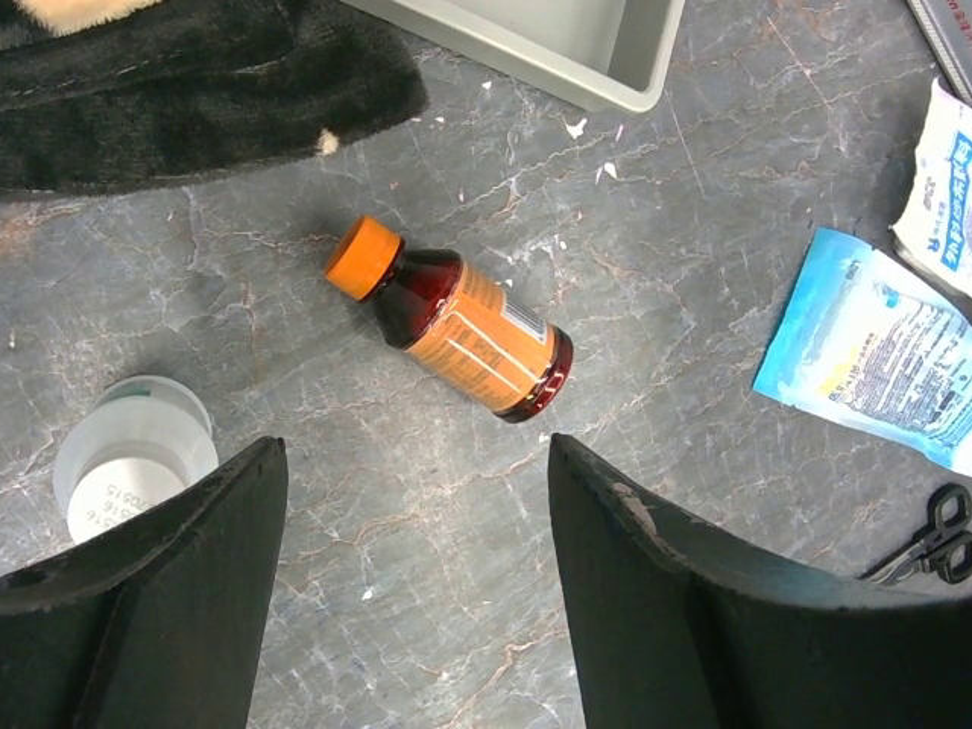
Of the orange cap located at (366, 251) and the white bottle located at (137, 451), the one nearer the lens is the white bottle.
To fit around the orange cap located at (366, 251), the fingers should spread 1.9 cm.
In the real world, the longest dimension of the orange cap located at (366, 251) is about 2.7 cm.
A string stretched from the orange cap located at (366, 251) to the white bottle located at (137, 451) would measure 10.7 cm.
